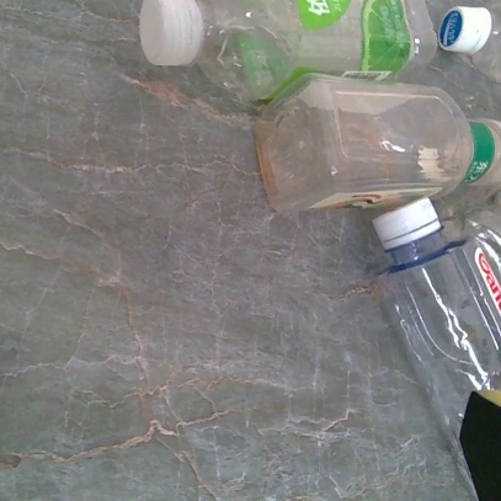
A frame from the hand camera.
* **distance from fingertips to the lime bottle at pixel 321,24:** 20.0 centimetres.
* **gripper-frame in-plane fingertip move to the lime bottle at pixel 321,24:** Right: 4.6 centimetres, up: 6.4 centimetres.
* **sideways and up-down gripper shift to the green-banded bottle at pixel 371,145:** Right: 6.7 centimetres, up: 1.4 centimetres.
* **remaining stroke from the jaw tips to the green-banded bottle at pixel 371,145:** 15.0 centimetres.
